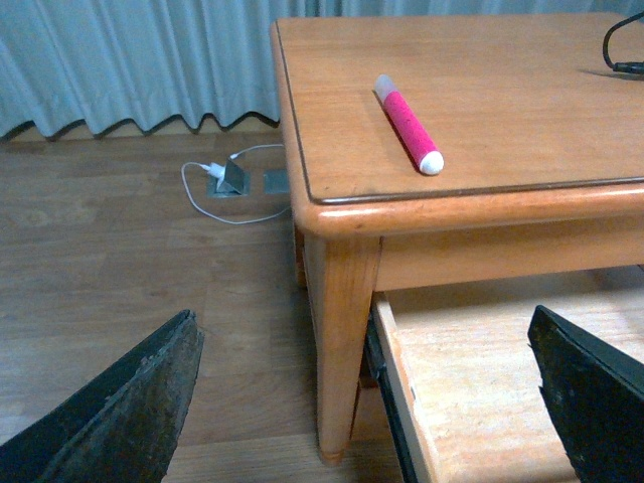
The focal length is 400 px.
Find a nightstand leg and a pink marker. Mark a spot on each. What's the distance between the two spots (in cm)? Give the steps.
Nightstand leg: pixel (342, 343), depth ≈ 34.6 cm
Pink marker: pixel (408, 123), depth ≈ 28.1 cm
Offset in the image plane ≈ 17.5 cm
Depth offset = 34.6 - 28.1 = 6.5 cm
Straight-line distance = sqrt(offset in the image plane^2 + depth offset^2) = sqrt(17.5^2 + 6.5^2) = 18.7 cm
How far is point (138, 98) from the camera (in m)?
1.25
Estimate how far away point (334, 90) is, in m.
0.36
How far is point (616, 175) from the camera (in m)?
0.26
